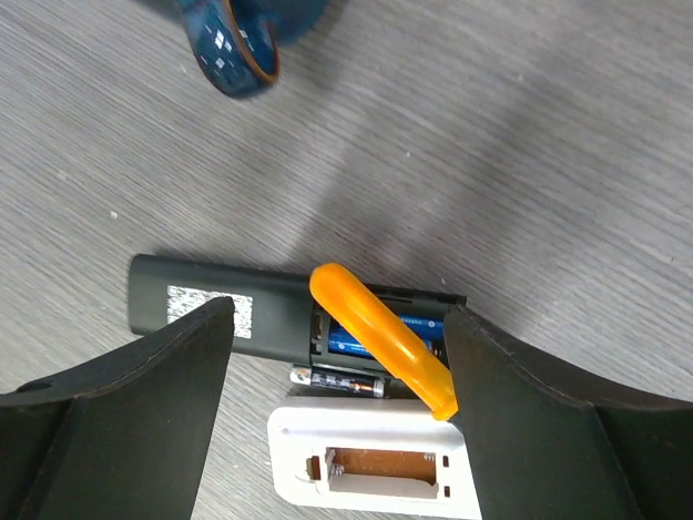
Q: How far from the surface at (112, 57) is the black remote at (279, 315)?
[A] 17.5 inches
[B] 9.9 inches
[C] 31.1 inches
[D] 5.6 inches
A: D
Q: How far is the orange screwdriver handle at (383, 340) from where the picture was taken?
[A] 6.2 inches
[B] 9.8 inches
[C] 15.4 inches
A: A
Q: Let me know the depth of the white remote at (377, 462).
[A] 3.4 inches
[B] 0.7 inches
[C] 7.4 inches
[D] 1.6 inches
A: C
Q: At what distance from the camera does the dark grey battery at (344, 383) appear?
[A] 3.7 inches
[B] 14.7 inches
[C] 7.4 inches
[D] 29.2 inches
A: C
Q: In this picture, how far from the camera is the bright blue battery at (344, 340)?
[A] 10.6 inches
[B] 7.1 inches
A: B
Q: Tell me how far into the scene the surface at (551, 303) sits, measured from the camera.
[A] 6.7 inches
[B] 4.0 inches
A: A
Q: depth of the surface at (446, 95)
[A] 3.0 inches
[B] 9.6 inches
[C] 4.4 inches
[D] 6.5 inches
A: D
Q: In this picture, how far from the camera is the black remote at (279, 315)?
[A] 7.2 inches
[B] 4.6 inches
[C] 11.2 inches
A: A
